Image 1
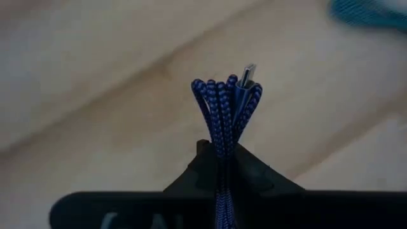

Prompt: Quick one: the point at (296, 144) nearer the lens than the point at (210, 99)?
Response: no

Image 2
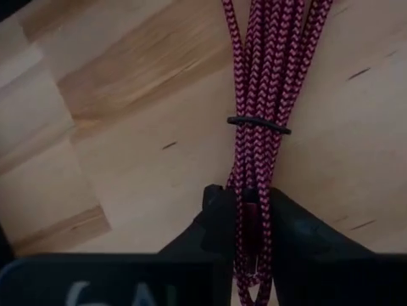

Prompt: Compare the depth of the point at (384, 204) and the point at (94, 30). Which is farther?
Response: point at (94, 30)

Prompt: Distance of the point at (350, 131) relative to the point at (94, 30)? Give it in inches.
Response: 4.4

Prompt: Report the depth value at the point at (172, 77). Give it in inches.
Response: 4.6

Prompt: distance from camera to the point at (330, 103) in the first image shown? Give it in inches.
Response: 6.9

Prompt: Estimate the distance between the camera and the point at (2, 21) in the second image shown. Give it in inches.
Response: 5.3

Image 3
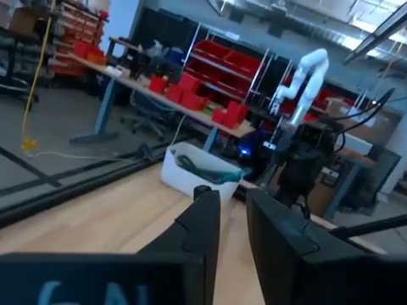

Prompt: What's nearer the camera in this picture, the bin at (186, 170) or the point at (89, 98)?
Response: bin at (186, 170)

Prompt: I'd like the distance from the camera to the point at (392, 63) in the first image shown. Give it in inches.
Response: 7.1

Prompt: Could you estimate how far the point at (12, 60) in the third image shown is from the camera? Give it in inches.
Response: 120.1

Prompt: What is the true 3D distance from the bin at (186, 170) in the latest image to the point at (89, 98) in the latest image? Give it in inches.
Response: 158.3

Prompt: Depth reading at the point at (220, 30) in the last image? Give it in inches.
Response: 174.0

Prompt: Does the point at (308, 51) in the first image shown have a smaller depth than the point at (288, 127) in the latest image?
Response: yes

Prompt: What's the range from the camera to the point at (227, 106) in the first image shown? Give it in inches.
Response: 3.5

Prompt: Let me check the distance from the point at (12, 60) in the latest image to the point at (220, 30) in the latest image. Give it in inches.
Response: 113.5

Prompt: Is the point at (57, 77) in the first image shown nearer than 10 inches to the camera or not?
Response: yes

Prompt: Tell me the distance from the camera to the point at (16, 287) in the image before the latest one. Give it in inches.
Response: 1.4

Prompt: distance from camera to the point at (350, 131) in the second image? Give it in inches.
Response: 3.6

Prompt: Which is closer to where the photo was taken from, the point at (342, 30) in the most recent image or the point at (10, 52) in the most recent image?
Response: point at (10, 52) in the most recent image

